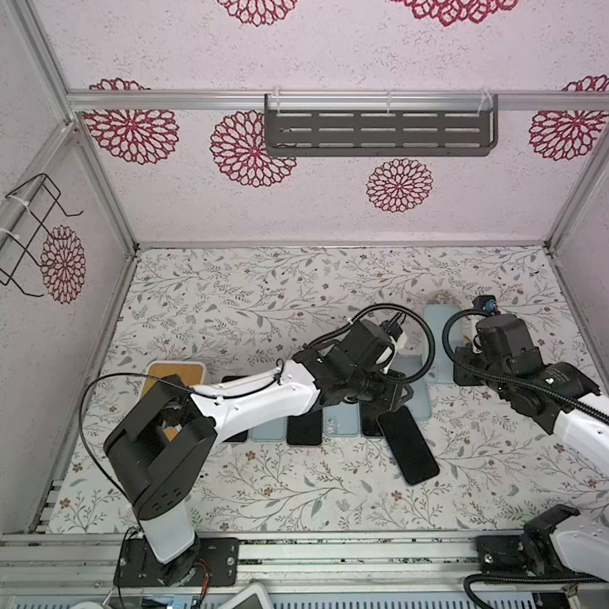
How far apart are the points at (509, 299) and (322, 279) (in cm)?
47.5
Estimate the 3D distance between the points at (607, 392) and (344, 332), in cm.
67.1
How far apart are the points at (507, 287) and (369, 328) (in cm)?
62.5
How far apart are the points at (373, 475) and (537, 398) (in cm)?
40.9
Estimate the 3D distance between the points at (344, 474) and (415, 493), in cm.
13.5
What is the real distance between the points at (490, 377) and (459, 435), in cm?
29.7
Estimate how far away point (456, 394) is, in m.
0.965
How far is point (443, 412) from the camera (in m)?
0.936
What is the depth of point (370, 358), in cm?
68.0
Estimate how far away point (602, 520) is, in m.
0.800
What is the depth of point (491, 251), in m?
1.234
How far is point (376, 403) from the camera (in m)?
0.756
